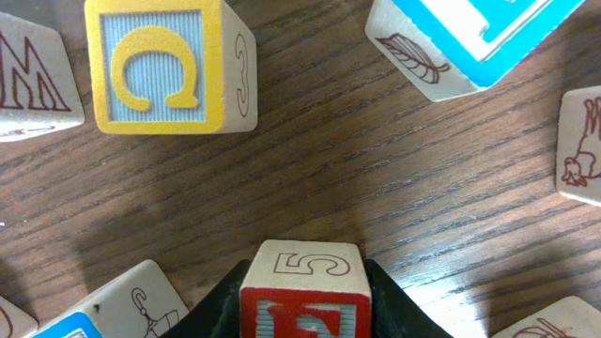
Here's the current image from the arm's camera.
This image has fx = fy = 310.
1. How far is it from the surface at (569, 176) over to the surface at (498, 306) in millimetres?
44 mm
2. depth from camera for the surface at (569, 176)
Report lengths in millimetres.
83 mm
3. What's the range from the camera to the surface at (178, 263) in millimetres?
103 mm
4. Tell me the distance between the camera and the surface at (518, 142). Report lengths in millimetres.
88 mm
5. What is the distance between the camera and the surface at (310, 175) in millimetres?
95 mm
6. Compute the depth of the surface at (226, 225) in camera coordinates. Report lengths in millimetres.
99 mm
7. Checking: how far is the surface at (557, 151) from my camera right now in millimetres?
87 mm
